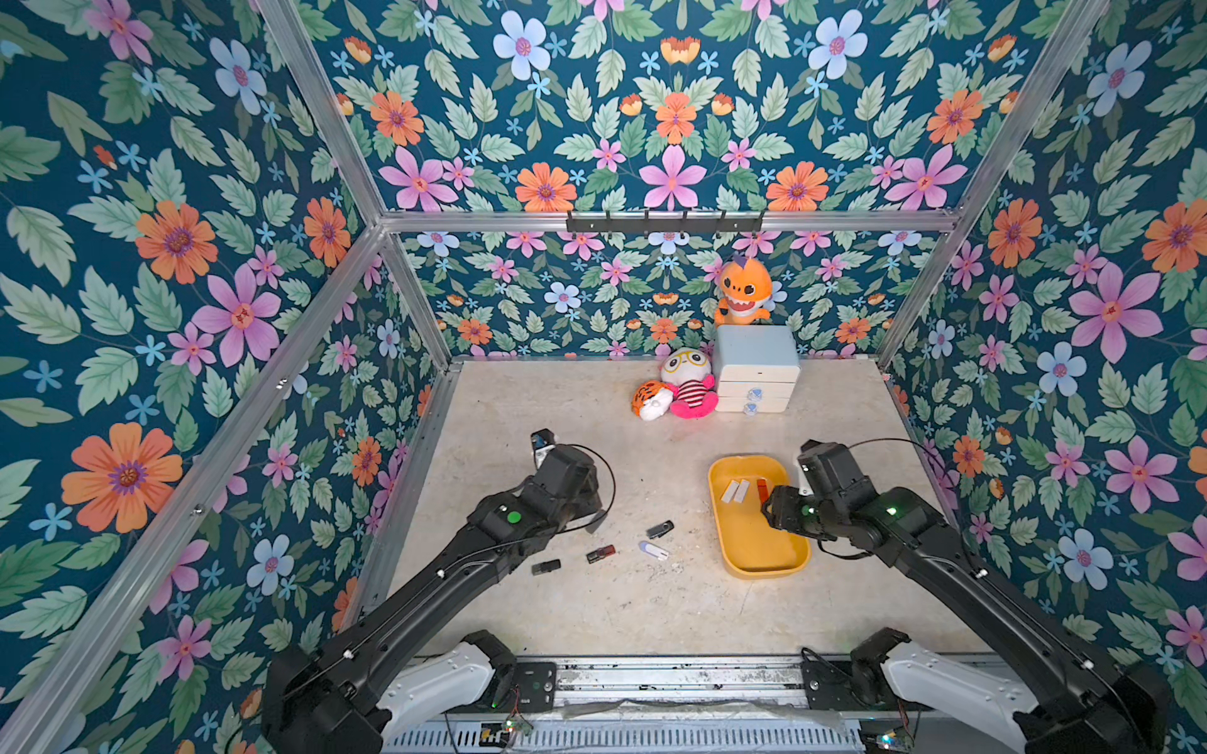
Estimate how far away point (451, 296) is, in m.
1.117
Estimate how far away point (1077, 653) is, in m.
0.413
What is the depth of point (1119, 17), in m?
0.660
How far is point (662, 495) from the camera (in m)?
0.978
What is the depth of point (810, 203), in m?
0.941
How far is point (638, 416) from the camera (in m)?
1.091
